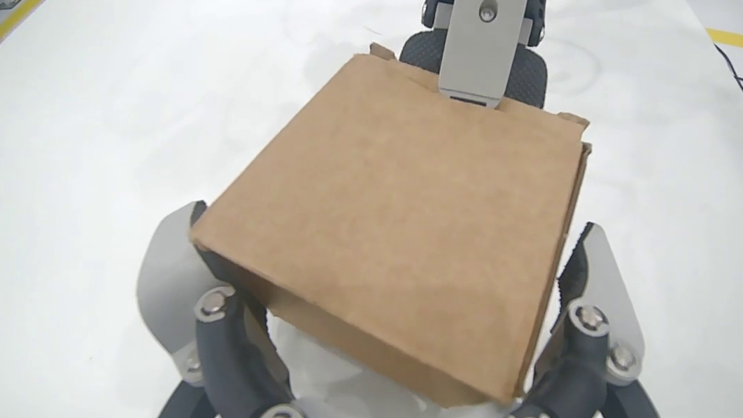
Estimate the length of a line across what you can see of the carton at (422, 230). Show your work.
Actual size: about 8.6 cm
Endpoints: (245, 168), (555, 277)
Size in pixels = sqrt((555 - 245)^2 + (277 - 168)^2) = 329 px
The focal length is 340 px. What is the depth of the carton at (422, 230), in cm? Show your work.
Distance from the camera = focal length * actual size / size in pixels = 340 * 8.6 / 329 = 8.9 cm
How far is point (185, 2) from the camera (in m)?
0.265
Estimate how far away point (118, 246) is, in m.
0.162
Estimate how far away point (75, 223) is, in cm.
16.5
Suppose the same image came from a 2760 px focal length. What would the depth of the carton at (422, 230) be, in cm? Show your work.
Distance from the camera = focal length * actual size / size in pixels = 2760 * 8.6 / 329 = 72.1 cm
